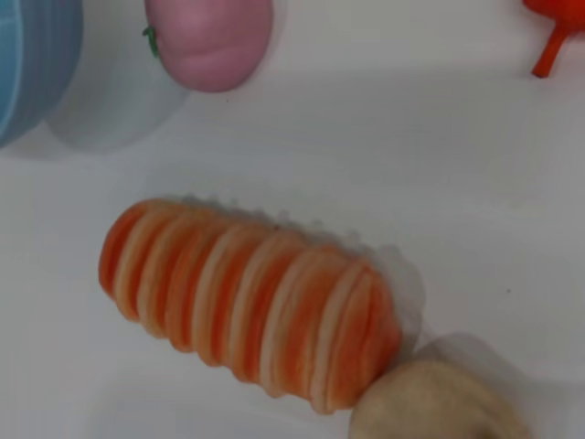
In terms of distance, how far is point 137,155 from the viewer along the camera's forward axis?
31.3cm

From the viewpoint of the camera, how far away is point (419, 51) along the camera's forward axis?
250mm

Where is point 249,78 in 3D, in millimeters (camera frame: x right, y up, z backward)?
(-25, 73, -285)

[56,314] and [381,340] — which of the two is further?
[56,314]

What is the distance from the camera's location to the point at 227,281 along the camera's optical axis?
225 mm

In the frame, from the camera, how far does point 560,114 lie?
0.23 meters

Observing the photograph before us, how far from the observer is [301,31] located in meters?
0.28

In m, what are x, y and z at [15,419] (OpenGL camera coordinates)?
(-0.169, -0.118, -0.332)

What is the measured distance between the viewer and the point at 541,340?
0.22 meters

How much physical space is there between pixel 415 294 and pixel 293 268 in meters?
0.06

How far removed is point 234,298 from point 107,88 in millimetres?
174

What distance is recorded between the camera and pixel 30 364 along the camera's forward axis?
333 mm

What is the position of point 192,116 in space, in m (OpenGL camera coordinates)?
(-0.057, 0.056, -0.299)

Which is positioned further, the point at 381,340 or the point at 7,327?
the point at 7,327

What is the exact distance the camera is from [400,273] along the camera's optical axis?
245 mm

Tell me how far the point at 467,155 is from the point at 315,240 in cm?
7.8

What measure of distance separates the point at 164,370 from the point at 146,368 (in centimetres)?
1.2

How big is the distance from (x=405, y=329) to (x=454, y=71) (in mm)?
115

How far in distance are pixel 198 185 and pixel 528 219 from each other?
162 millimetres

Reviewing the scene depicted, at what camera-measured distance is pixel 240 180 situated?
11.15 inches
